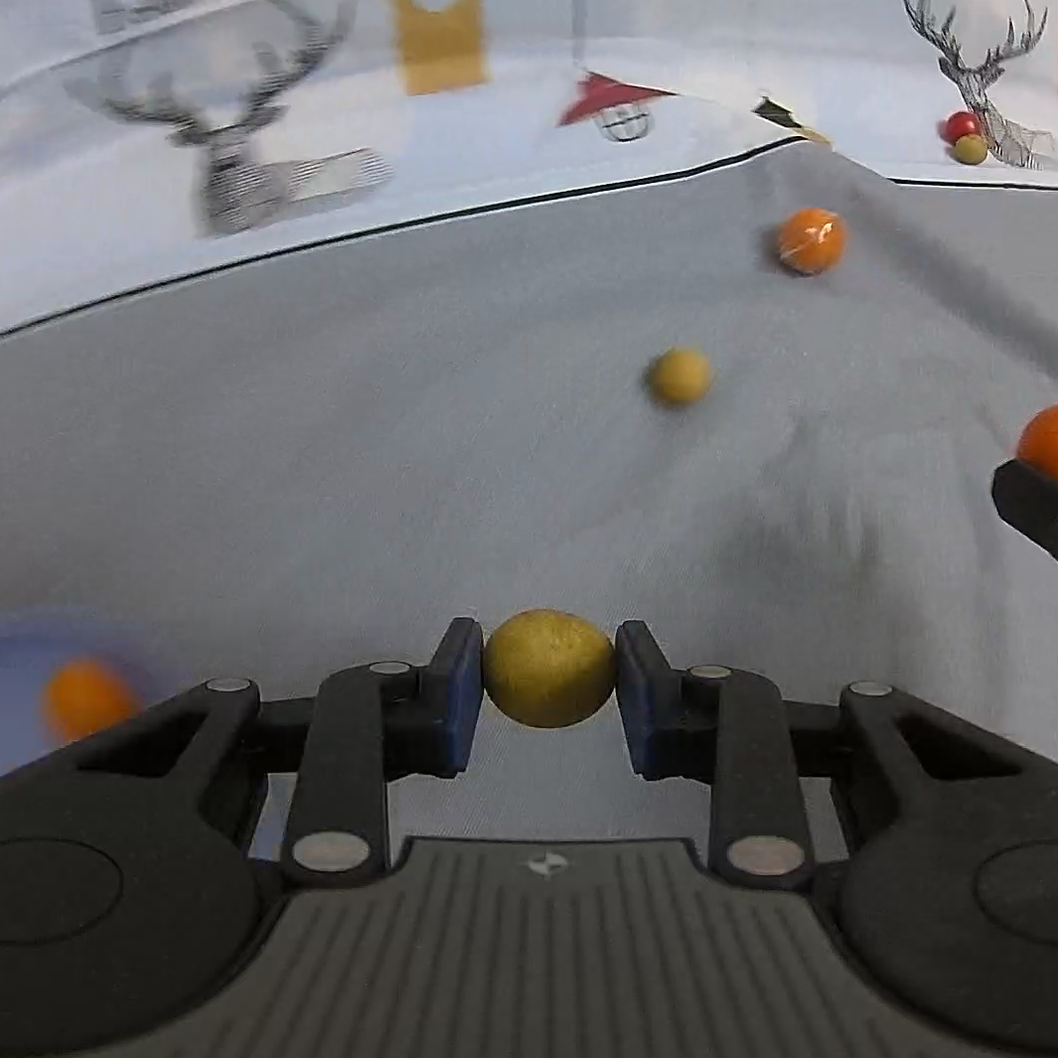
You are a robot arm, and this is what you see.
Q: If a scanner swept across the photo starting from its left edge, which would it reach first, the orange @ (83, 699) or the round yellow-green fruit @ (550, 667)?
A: the orange
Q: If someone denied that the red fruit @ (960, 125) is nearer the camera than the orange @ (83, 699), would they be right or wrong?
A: right
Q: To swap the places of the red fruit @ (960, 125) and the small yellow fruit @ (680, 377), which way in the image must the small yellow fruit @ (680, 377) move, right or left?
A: right
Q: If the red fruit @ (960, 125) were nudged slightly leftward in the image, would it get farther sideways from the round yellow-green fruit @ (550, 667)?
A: no
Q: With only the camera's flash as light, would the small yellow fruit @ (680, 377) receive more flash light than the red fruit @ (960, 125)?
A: yes
